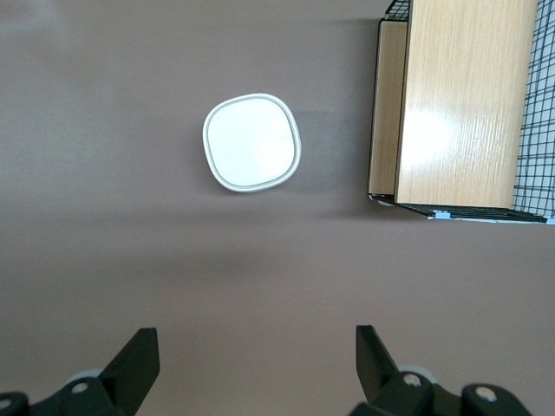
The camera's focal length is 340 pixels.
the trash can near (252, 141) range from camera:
459 mm
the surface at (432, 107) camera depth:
421 mm
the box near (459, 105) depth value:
420 mm
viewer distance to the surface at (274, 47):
570 mm
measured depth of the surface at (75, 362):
635 mm
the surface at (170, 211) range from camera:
602 mm
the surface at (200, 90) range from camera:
579 mm
